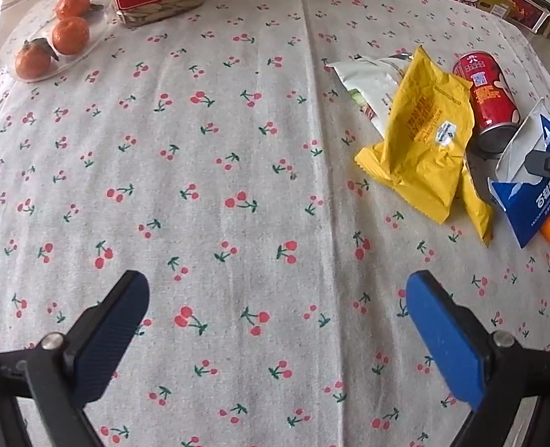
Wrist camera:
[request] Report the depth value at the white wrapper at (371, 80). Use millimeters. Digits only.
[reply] 216
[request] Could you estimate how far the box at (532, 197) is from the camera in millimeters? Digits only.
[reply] 175
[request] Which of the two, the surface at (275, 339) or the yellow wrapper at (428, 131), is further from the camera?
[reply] yellow wrapper at (428, 131)
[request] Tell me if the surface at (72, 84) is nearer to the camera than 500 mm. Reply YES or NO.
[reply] YES
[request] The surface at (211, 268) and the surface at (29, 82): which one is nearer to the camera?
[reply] surface at (211, 268)
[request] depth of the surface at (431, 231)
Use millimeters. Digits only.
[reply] 197
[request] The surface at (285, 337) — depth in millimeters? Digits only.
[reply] 165
